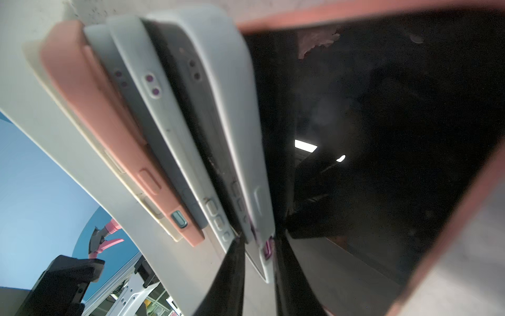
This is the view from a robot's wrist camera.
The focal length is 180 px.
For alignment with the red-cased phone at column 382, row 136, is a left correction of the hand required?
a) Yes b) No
b
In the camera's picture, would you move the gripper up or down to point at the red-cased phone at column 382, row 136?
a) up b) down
a
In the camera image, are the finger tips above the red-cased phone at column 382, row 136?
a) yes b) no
b
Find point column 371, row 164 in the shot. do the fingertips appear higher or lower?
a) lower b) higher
a
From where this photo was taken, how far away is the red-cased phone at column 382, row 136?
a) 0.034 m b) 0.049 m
b
